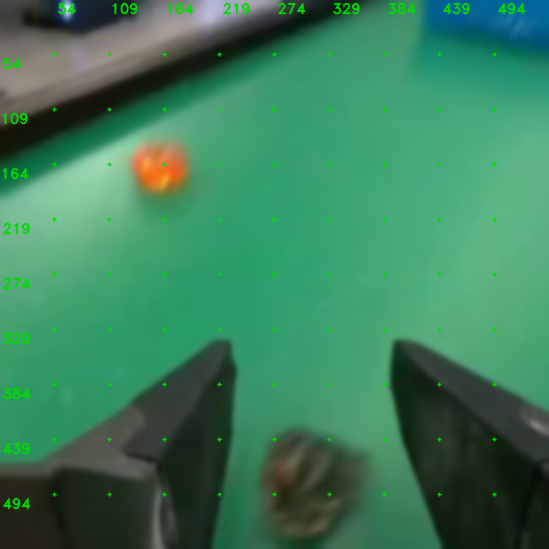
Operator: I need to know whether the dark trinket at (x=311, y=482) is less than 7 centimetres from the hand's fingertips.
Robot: Yes
